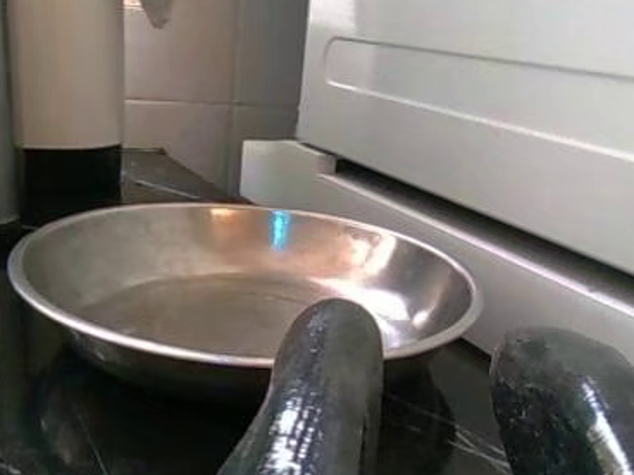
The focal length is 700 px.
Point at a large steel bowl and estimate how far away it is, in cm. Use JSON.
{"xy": [183, 295], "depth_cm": 32.1}
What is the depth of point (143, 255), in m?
0.33
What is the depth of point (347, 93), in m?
0.49
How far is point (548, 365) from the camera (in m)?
0.08
